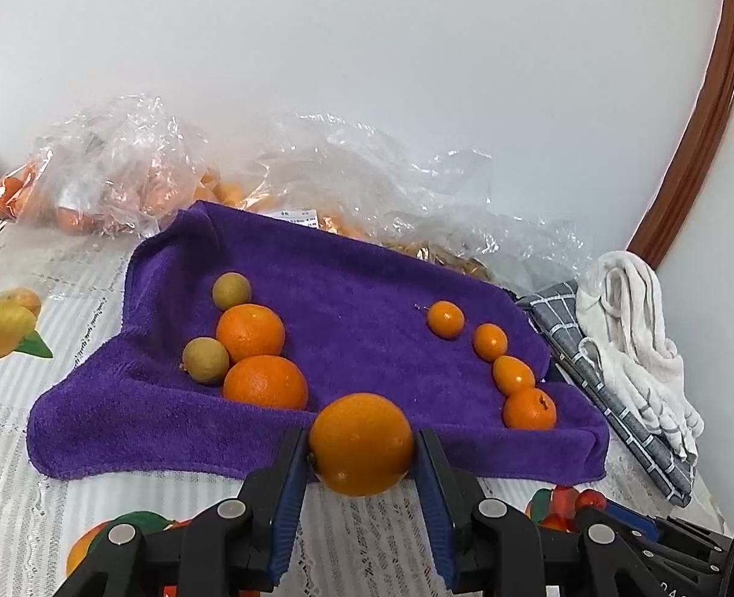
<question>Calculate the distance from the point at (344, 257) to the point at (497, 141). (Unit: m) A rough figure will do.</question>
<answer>0.28 meters</answer>
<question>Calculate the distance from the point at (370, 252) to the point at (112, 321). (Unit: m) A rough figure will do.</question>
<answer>0.23 meters</answer>
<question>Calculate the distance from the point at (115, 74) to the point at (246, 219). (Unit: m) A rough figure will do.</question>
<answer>0.26 meters</answer>
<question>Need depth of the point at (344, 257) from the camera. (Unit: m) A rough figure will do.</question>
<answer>0.34 meters</answer>
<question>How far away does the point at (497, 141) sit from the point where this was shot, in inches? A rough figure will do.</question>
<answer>17 inches</answer>
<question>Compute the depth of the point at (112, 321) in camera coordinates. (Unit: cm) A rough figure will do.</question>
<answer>19 centimeters</answer>
